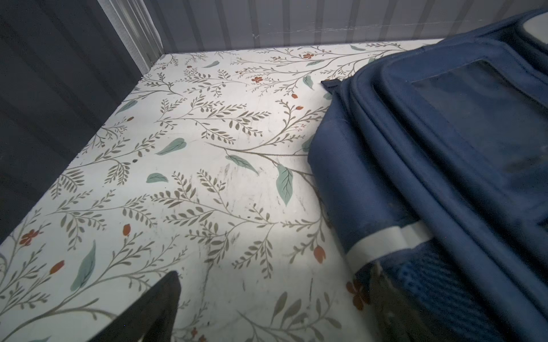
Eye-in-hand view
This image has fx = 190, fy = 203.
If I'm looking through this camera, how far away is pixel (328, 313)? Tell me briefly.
About 11.6 cm from the camera.

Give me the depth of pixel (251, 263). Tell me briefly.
Approximately 13.5 cm.

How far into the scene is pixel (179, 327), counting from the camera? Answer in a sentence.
It's about 11.8 cm away.

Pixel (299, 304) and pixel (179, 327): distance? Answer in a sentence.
My estimate is 7.5 cm.

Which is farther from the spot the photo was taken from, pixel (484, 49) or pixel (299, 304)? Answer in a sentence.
I think pixel (484, 49).

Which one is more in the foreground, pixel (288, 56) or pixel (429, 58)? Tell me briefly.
Pixel (429, 58).

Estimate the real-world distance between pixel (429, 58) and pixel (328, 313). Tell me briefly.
20.5 cm

